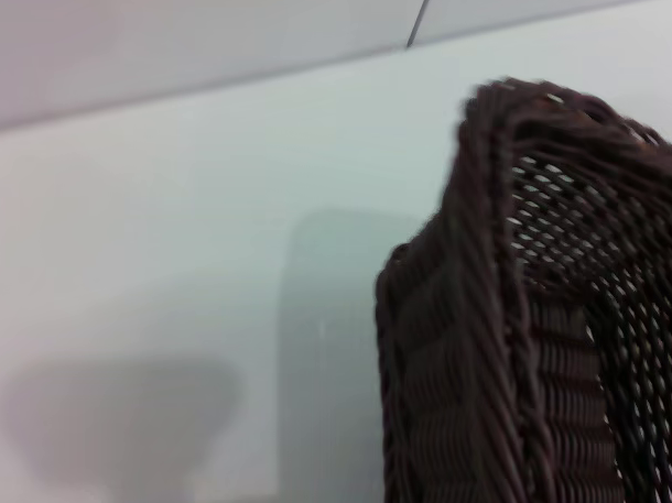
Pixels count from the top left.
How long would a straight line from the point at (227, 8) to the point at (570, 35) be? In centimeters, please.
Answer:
They're about 29.3 cm apart.
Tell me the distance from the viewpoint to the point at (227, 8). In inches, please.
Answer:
Somewhere near 15.7 in.
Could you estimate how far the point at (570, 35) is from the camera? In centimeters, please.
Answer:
About 54.6 cm from the camera.
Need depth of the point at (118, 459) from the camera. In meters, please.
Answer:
Roughly 0.344 m.
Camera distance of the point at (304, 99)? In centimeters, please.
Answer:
The point at (304, 99) sits about 47.0 cm away.
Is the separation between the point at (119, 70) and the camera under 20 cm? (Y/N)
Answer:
N
